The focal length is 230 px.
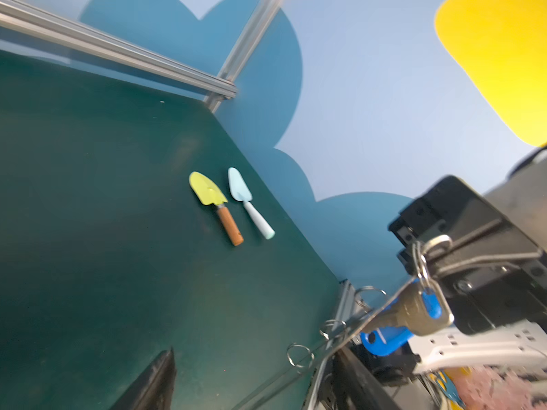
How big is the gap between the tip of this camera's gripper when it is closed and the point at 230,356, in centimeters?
27.8

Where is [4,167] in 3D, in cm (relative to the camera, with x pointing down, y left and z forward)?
(-4.4, 32.6, 25.5)

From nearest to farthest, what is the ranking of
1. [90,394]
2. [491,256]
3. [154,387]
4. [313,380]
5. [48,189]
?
[154,387]
[491,256]
[90,394]
[48,189]
[313,380]

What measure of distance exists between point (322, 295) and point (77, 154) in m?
0.573

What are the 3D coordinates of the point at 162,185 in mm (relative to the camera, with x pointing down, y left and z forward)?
(-32, 209, 418)

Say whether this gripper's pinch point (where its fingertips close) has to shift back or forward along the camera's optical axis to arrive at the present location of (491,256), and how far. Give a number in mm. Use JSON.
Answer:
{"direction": "forward", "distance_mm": 59}

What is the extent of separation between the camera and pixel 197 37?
1.960 ft

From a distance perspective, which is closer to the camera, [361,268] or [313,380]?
[313,380]

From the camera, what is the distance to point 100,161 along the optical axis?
35.4cm

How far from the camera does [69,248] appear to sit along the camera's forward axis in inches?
9.93

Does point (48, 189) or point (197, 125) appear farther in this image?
point (197, 125)

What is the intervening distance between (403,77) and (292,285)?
0.533m

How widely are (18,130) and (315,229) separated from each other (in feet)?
2.229

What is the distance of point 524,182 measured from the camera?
17.1 cm

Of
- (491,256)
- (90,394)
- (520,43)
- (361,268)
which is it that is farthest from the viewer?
(361,268)

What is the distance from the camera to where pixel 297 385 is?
1.221 ft

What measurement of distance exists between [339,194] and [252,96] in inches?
15.61

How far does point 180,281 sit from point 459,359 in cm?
46.3

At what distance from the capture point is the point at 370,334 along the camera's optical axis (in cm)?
13.3

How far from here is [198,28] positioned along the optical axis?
584 millimetres

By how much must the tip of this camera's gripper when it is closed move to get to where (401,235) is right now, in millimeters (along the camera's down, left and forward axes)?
(-32, -125, 131)

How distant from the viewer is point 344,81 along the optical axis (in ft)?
2.146

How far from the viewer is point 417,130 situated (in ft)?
2.004

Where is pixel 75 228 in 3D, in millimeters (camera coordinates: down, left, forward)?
(27, 253, 270)

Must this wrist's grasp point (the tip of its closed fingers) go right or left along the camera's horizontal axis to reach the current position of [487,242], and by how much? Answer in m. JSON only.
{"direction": "right", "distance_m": 0.141}

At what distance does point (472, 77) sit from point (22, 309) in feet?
2.748

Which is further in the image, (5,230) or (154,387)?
(5,230)
